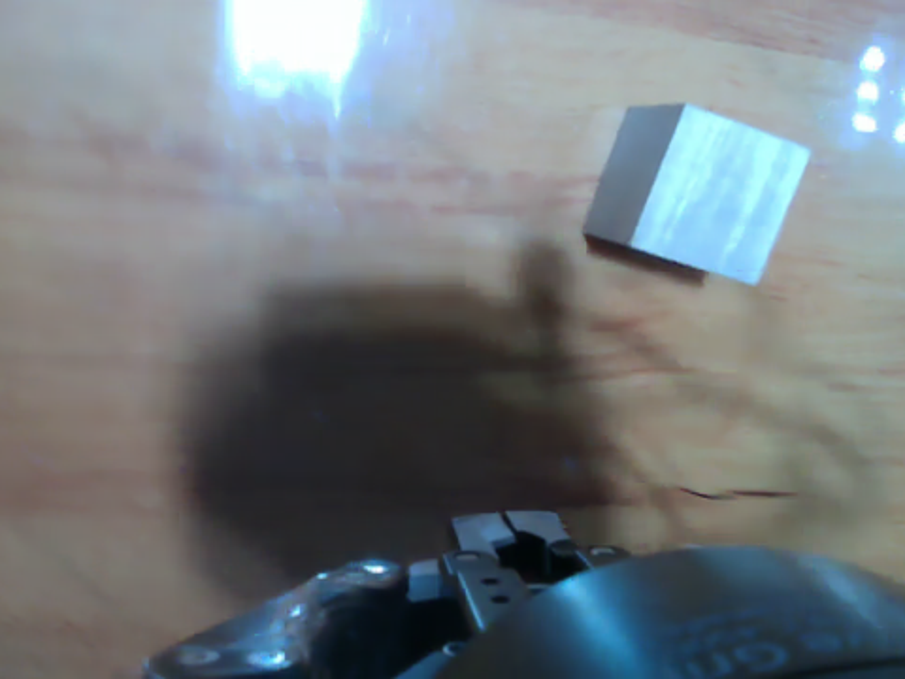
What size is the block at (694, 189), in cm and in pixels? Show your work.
Actual size ~ 8.0 cm
Opposite edges: (609, 159), (783, 221)
Size in pixels = sqrt((783 - 609)**2 + (221 - 159)**2) = 185 px
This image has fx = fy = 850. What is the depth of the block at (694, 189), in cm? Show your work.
Distance from the camera = focal length * actual size / size in pixels = 850 * 8.0 / 185 = 36.8 cm
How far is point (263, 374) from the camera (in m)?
0.421
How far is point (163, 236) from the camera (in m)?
0.402
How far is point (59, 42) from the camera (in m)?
0.378
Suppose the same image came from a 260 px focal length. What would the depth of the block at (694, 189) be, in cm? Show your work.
Distance from the camera = focal length * actual size / size in pixels = 260 * 8.0 / 185 = 11.2 cm
